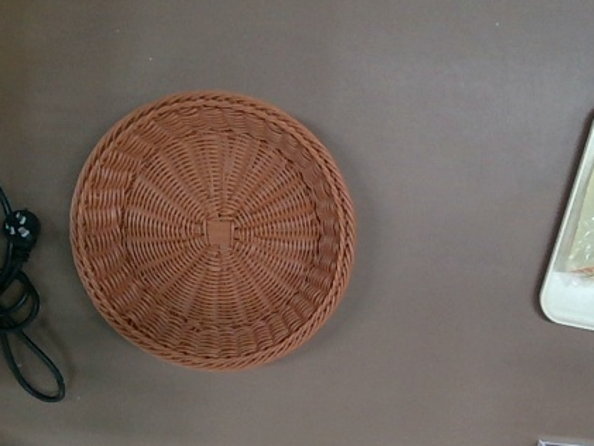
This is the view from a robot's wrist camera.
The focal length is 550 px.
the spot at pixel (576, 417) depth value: 65 cm
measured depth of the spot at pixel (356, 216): 62 cm
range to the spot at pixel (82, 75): 61 cm
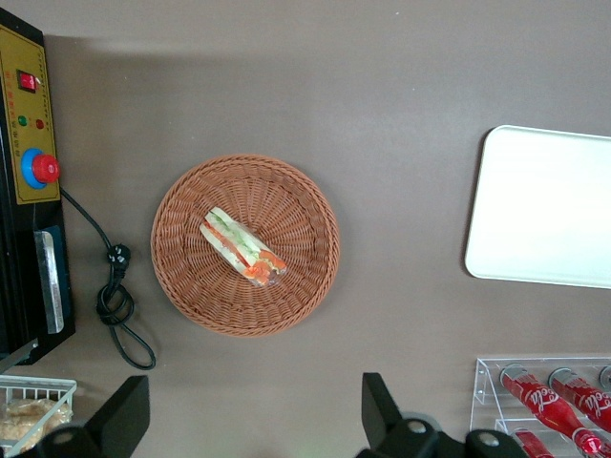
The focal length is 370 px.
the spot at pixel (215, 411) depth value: 68 cm
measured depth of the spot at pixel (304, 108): 61 cm
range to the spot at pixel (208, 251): 62 cm
